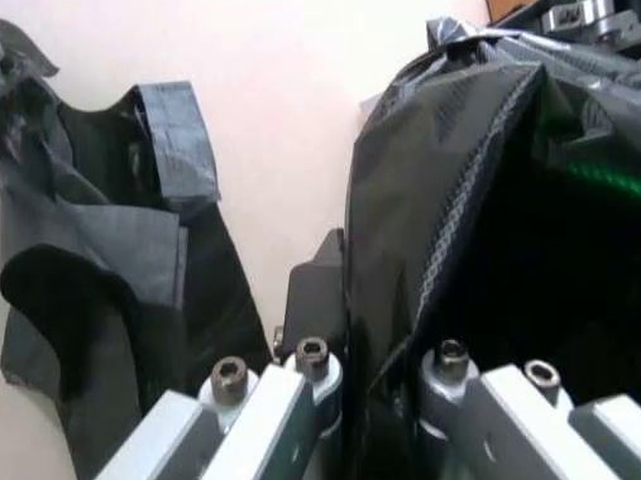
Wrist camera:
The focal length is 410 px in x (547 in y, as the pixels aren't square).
(1) In three-dimensional space, how far apart are the surface at (312, 76) and the surface at (250, 241)?
Options: 11.1 in | 6.1 in
Solution: 11.1 in
(2) Does the surface at (109, 113) appear deeper in the image than the surface at (25, 397)?
Options: Yes | No
Solution: Yes
(3) Does the surface at (234, 279) or the surface at (307, 134) sit farther from the camera?
Options: the surface at (307, 134) | the surface at (234, 279)
Solution: the surface at (307, 134)
(4) Need depth of the surface at (312, 76) from the camera.
Options: 28.3 in | 14.2 in
Solution: 28.3 in
(5) Which has the lower depth value, the surface at (207, 248) or the surface at (250, 241)?
Options: the surface at (207, 248) | the surface at (250, 241)
Solution: the surface at (207, 248)
(6) how far away is the surface at (25, 397) from the surface at (207, 248)
Options: 1.8 in | 7.2 in | 3.6 in | 0.9 in
Solution: 7.2 in
